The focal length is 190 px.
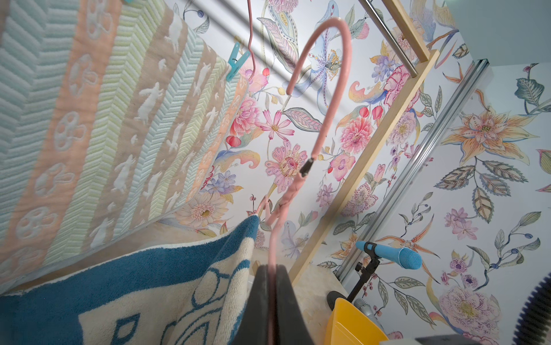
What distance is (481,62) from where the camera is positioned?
0.712 metres

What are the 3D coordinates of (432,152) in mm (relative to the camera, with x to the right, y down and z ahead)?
(624, -58, 753)

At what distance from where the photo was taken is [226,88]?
1.072ft

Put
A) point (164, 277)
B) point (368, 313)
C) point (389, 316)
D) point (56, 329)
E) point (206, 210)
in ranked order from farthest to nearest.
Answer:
point (389, 316) → point (368, 313) → point (206, 210) → point (164, 277) → point (56, 329)

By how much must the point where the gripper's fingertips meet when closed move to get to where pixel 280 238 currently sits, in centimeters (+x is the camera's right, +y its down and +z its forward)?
(2.4, 17.9, 57.9)

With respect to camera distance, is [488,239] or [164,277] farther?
[488,239]

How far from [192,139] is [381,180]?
0.727 meters

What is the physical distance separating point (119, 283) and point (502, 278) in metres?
0.840

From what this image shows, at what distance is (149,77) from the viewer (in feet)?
0.606

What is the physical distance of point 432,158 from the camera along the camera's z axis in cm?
74.4

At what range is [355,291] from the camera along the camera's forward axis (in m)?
0.600

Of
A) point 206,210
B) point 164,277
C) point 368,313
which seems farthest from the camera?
point 368,313

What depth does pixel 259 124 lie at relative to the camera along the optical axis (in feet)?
1.694

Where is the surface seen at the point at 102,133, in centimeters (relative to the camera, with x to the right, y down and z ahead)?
(-14.8, -2.8, 16.7)

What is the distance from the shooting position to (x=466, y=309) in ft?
1.764

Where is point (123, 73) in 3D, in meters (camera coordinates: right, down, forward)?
(-0.125, -0.075, 0.162)

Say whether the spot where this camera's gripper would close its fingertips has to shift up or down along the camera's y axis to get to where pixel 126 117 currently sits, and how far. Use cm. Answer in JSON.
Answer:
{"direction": "up", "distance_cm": 9.5}

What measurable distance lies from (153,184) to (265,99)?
0.332 metres

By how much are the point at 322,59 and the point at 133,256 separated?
56.0cm

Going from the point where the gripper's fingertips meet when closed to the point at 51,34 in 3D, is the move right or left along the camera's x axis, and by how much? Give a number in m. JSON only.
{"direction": "left", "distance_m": 0.129}

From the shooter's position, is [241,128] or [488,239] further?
[488,239]

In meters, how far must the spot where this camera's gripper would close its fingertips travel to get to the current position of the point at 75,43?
0.182

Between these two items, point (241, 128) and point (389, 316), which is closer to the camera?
point (241, 128)

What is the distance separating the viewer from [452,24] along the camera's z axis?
2.087ft

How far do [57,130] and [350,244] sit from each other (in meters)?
0.905

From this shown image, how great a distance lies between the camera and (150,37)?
0.556ft

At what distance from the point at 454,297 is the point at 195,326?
29.92 inches
